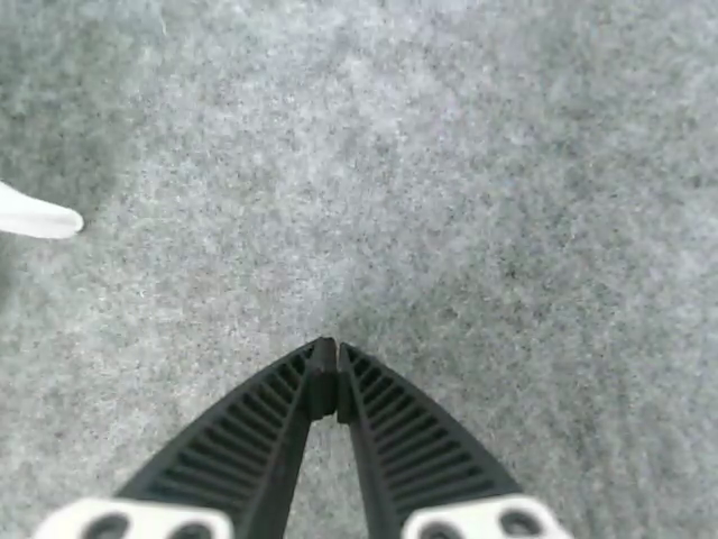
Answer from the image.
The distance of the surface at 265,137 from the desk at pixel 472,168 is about 5.9 cm.
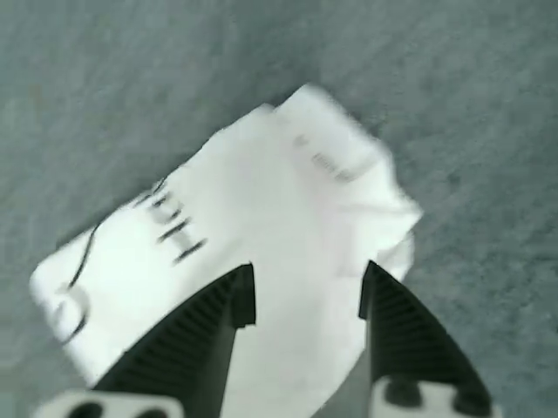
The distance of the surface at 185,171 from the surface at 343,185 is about 8.6 cm.
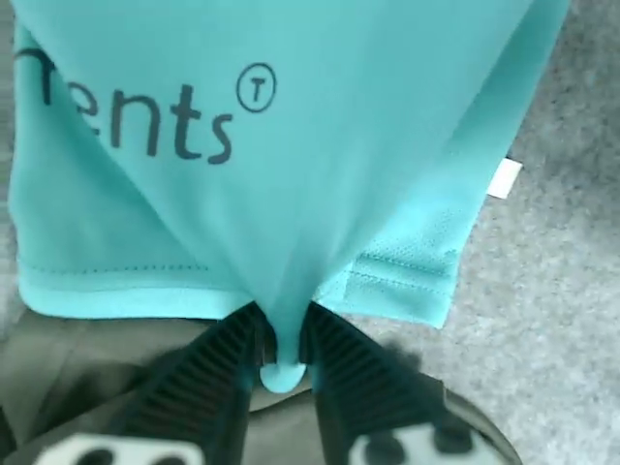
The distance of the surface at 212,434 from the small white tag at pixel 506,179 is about 13.4 cm.
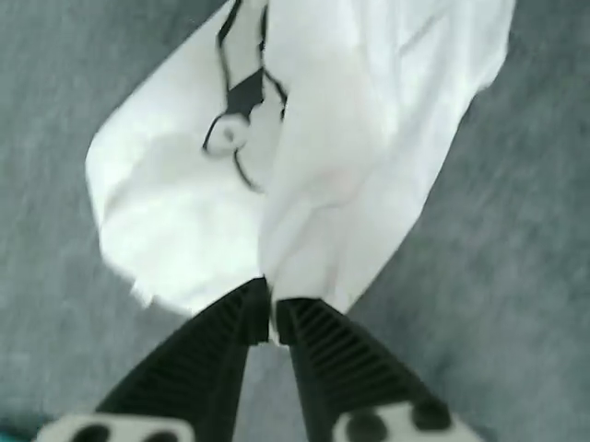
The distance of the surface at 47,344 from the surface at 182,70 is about 19.0 cm.
